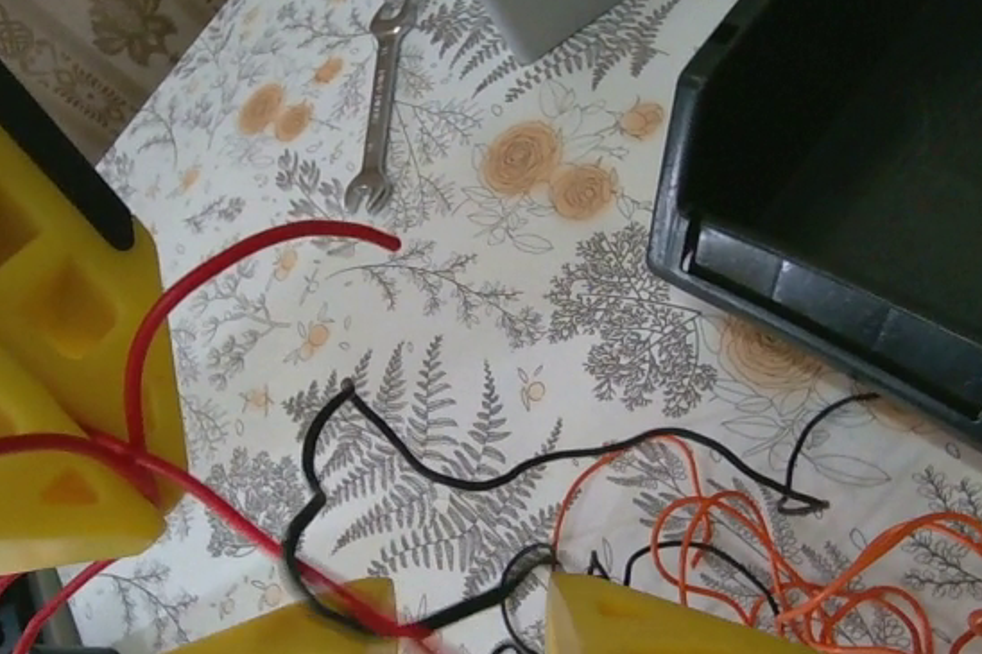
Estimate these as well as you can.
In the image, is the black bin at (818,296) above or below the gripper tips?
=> In the image, the black bin at (818,296) is above the gripper tips.
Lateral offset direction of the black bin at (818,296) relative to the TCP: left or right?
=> Should be right.
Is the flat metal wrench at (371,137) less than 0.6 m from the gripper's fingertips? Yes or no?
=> Yes.
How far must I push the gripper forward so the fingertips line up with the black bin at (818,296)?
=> 4 in along the approach axis.
